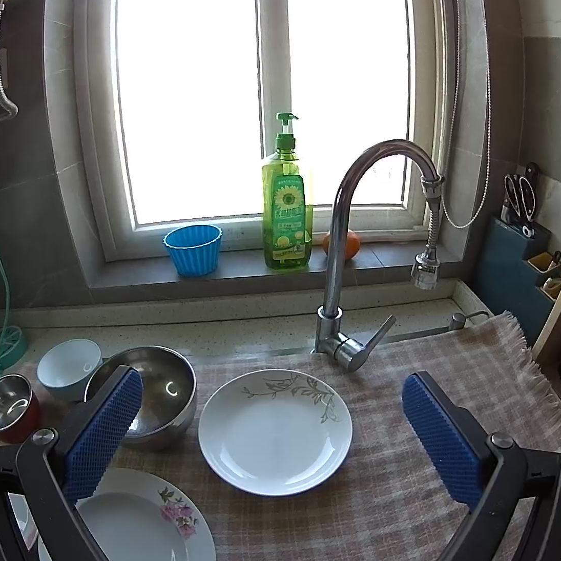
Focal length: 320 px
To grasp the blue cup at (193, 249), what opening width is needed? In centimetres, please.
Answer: Side to side, the width of the blue cup at (193, 249) is about 10 cm.
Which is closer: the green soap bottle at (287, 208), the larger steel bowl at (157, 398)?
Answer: Out of the green soap bottle at (287, 208) and the larger steel bowl at (157, 398), closest to the camera is the larger steel bowl.
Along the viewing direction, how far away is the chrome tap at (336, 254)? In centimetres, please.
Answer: Relative to the camera, the chrome tap at (336, 254) sits at a depth of 40 cm.
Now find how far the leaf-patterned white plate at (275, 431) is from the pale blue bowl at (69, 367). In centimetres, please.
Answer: A string stretched from the pale blue bowl at (69, 367) to the leaf-patterned white plate at (275, 431) would measure 33 cm.
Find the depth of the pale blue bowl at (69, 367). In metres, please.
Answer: In camera coordinates, the pale blue bowl at (69, 367) has a depth of 0.41 m.
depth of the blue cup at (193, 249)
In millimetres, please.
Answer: Looking through the camera, the blue cup at (193, 249) is about 545 mm away.
